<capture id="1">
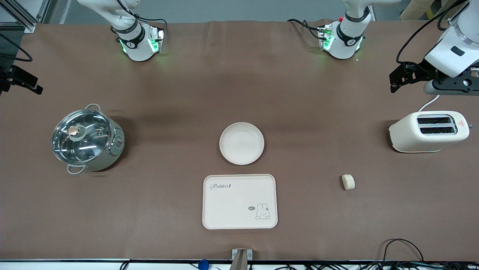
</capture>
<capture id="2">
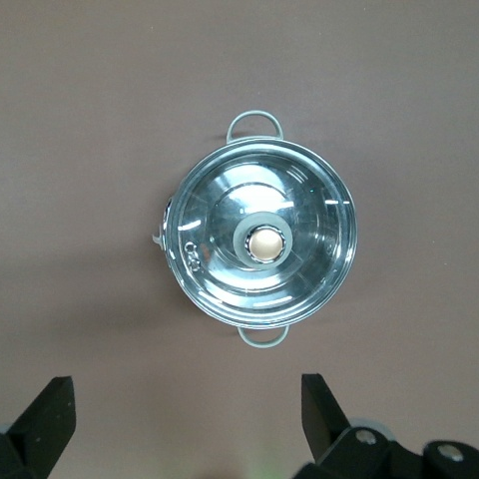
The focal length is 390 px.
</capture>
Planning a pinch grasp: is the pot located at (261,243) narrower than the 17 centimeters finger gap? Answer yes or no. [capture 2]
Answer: no
